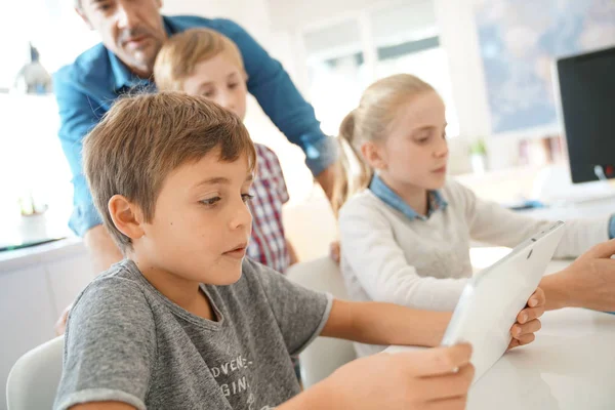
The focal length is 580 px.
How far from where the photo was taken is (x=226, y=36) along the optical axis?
1713 mm

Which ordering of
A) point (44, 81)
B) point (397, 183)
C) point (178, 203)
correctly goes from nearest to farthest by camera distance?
1. point (178, 203)
2. point (397, 183)
3. point (44, 81)

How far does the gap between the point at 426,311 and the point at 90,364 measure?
1.84ft

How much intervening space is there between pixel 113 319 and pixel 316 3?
5.30 meters

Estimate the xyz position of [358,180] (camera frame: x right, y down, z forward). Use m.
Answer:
(0.13, -0.06, 1.49)

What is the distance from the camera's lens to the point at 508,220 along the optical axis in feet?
4.83

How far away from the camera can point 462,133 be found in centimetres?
530

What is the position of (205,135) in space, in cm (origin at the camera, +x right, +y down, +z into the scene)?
(-13, -9, 75)

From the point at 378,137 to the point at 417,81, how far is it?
16 centimetres

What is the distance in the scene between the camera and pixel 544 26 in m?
4.93

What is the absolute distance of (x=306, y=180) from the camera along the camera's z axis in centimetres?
504

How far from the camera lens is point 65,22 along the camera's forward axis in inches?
108

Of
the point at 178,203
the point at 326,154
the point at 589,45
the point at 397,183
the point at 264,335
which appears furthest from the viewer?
the point at 589,45

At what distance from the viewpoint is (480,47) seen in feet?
16.9

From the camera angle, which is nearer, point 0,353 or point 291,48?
point 0,353

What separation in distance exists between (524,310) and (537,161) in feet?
14.6

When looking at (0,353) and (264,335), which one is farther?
(0,353)

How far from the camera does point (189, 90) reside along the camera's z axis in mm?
1378

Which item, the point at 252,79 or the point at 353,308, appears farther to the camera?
the point at 252,79

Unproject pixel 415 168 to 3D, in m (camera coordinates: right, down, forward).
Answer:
(0.24, -0.08, 1.31)

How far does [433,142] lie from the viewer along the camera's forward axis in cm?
132

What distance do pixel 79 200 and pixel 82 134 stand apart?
174 millimetres

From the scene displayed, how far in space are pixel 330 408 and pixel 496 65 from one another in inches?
200
